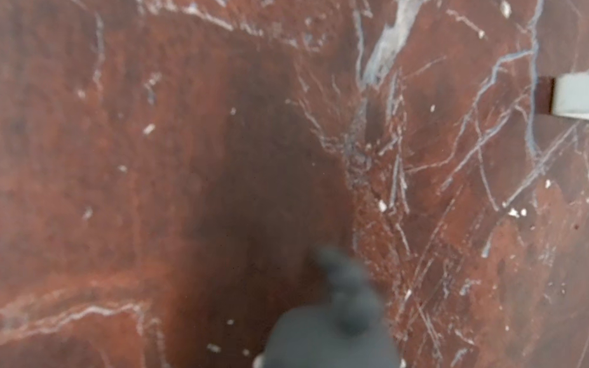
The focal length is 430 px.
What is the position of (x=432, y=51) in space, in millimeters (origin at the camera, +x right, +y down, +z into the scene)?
(36, -33, 111)

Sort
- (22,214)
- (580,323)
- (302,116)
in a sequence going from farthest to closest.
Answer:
(580,323)
(302,116)
(22,214)

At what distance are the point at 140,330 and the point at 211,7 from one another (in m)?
0.058

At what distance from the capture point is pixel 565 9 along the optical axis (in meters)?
0.137

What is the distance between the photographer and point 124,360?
82 mm

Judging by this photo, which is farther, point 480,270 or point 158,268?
point 480,270

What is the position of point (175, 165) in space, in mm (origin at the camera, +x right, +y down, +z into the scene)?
(-22, -3, 83)

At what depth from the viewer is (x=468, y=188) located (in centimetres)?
12.3

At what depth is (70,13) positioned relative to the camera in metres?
0.073

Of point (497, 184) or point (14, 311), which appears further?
point (497, 184)

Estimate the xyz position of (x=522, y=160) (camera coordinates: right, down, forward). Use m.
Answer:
(0.075, -0.007, 0.135)

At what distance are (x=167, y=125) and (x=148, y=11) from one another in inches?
0.73

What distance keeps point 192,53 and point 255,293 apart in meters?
0.047

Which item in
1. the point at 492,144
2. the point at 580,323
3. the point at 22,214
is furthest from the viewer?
the point at 580,323

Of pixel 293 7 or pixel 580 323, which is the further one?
pixel 580 323

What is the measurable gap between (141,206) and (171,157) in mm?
10

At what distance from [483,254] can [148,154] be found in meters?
0.102

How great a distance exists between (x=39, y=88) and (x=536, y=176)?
0.140 m

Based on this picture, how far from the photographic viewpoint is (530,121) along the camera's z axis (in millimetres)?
134

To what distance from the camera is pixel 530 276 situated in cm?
14.4

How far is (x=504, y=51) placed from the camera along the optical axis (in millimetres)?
125

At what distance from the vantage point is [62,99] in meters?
0.074

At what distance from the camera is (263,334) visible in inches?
3.76
